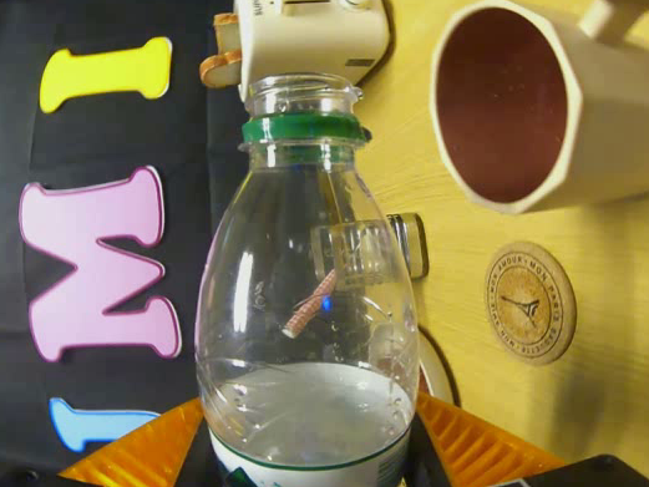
1. From the camera, how far is the spot at pixel x=115, y=125?
approx. 630 mm
2. From the camera, how far is the spot at pixel x=615, y=330?
approx. 165 mm
3. From the camera, how far is the small white toaster at pixel x=312, y=26?
approx. 327 mm
4. From the camera, how far is the round coaster at pixel x=531, y=302?
approx. 227 mm
5. From the camera, how far is the spot at pixel x=76, y=265?
approx. 595 mm
